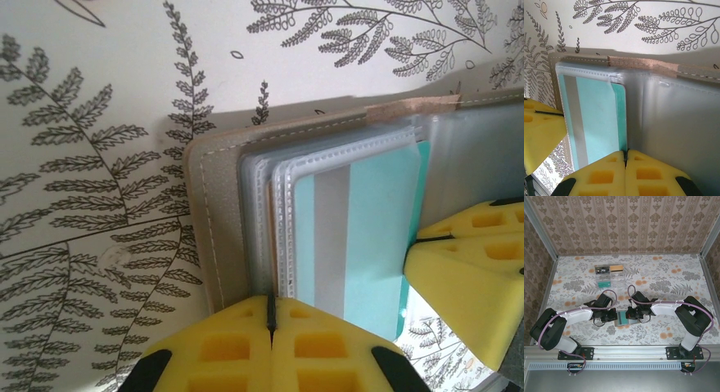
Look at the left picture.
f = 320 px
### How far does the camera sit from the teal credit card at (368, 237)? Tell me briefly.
10.2 cm.

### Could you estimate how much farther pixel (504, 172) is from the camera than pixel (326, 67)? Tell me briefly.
Approximately 4.4 cm.

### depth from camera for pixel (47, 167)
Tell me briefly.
6.4 cm, roughly.

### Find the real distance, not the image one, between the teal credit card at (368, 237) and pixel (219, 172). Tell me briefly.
My estimate is 5.4 cm.

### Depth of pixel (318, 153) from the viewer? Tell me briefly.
The camera is 8.1 cm from pixel (318, 153).

